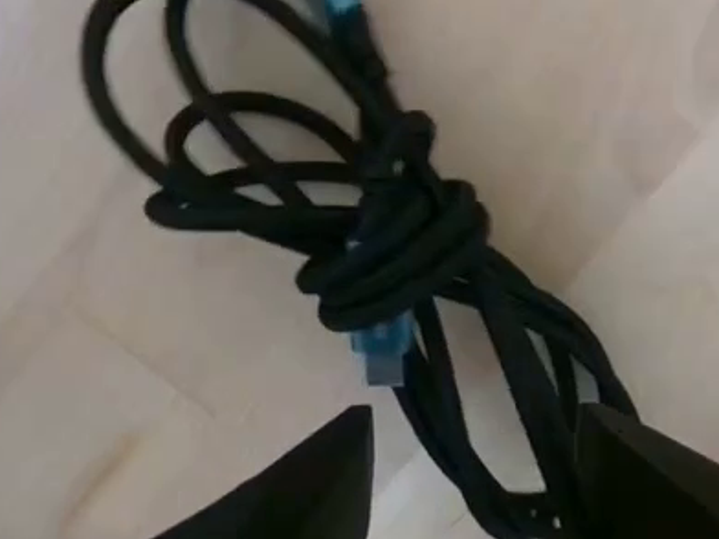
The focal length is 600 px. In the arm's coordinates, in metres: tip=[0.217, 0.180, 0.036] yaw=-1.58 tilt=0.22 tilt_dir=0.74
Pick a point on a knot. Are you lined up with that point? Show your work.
Knot: pixel (422, 220)
Where the gripper would land: (472, 428)
Error right in the picture ≈ -0.008 m
Error up in the picture ≈ 0.038 m
Picture right, in the arm's axes = (cos(yaw), sin(yaw)) = (cos(-1.58), sin(-1.58)) = (-0.009, -1.000)
Picture up, in the arm's axes = (-sin(yaw), cos(yaw)) = (1.000, -0.009)
Move = error right * picture right + error up * picture up = -0.008 * (-0.009, -1.000) + 0.038 * (1.000, -0.009) = (0.038, 0.008) m
Goal = tip + move = (0.217, 0.180) + (0.038, 0.008) = (0.255, 0.188) m
Distance to move = sqrt(0.038^2 + 0.008^2) = 0.039 m
Lined up (within 0.02 m)? 0.039 >= 0.02, so no
